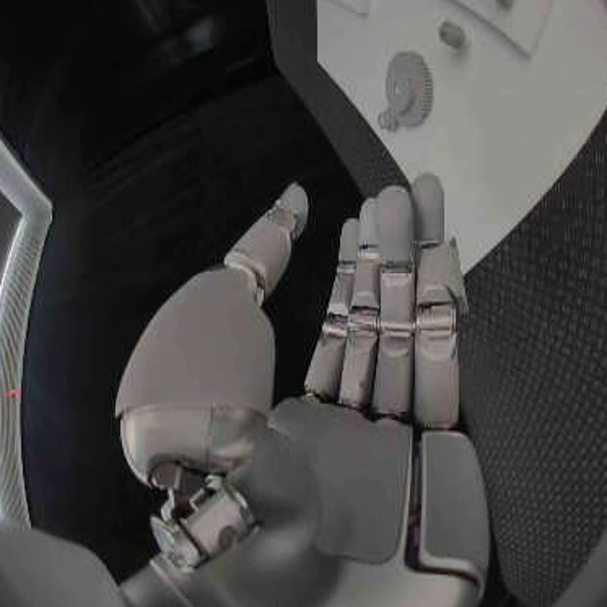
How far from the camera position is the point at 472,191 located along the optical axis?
156mm

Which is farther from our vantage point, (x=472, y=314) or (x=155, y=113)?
(x=155, y=113)

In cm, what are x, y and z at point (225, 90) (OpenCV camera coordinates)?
(-35.5, -77.4, 79.5)

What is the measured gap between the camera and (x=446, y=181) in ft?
0.591

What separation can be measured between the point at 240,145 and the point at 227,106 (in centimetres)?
20.7

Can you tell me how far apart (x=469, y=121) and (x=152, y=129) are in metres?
1.227

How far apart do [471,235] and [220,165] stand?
0.915 metres

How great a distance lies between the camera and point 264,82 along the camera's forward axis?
2.750 feet

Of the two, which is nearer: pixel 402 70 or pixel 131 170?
pixel 402 70

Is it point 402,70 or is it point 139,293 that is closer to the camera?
point 402,70

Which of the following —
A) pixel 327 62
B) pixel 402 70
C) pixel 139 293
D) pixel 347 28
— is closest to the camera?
pixel 402 70

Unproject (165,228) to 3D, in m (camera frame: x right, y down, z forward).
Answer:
(-0.570, -0.237, 0.794)

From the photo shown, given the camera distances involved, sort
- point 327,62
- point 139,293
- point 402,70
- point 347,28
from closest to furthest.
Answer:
point 402,70 < point 347,28 < point 327,62 < point 139,293

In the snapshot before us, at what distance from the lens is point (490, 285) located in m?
0.186

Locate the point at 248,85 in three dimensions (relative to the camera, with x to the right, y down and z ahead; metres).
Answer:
(-0.253, -0.805, 0.819)

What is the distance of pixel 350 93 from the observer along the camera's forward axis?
0.271 m

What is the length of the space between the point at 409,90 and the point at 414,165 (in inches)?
2.83

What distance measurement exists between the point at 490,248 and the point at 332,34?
320 millimetres

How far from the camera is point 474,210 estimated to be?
16.2 centimetres

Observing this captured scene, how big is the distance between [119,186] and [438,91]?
4.121ft

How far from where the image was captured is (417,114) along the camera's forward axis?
0.531ft

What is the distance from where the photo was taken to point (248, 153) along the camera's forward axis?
82.2 centimetres

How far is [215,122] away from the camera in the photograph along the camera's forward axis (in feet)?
2.714
